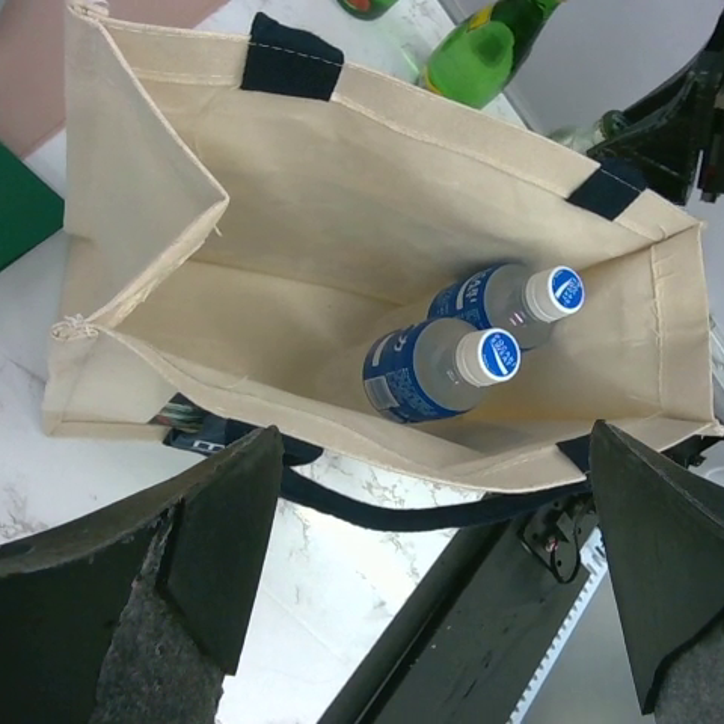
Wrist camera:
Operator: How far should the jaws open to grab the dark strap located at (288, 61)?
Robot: Roughly 25 mm.
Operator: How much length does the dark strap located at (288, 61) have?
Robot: Roughly 38 mm.
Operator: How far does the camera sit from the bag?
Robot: Roughly 353 mm.
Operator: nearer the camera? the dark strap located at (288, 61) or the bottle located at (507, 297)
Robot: The dark strap.
